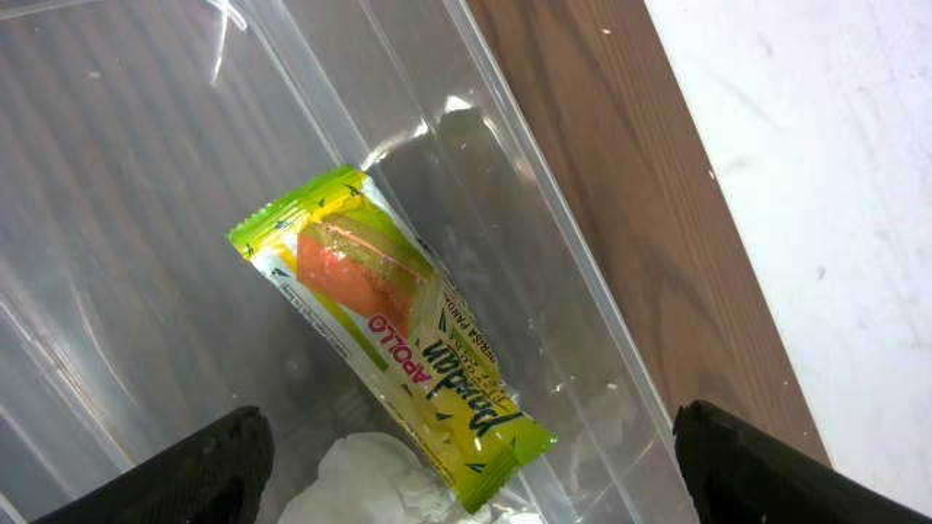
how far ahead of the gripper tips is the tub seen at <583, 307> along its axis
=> 0.156 meters
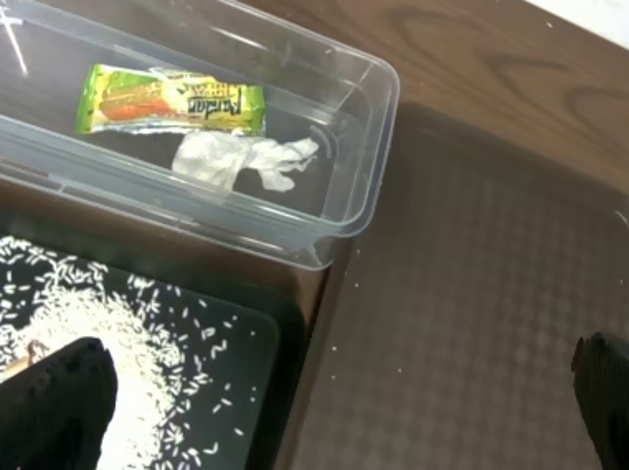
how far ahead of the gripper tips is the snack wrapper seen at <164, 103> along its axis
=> 0.320 meters
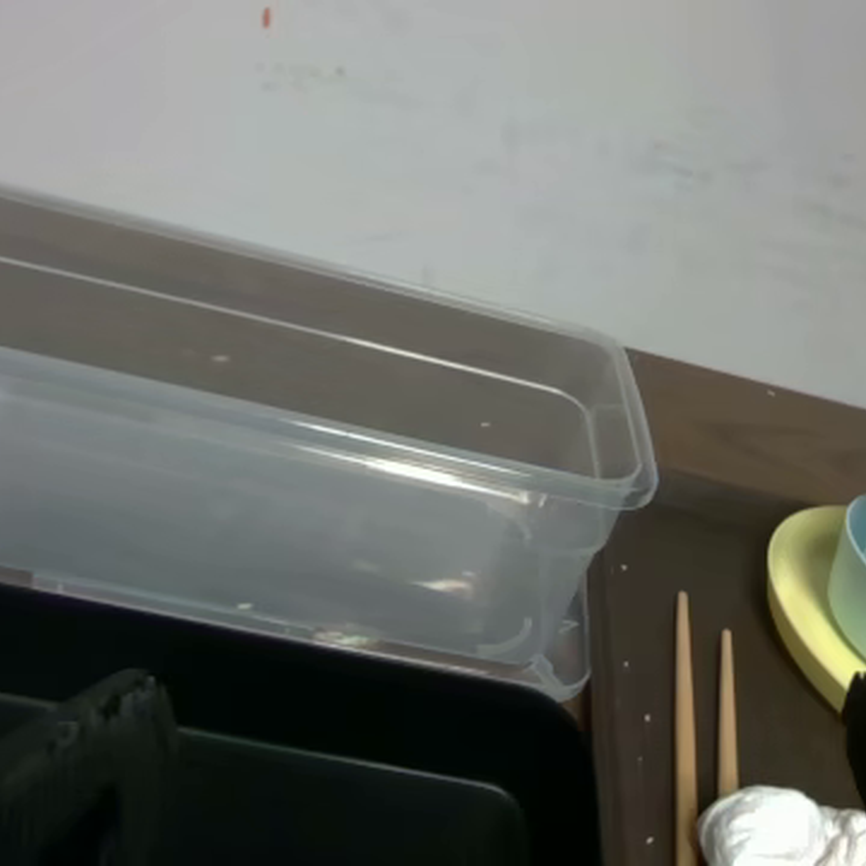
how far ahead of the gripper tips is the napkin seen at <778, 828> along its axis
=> 0.093 meters
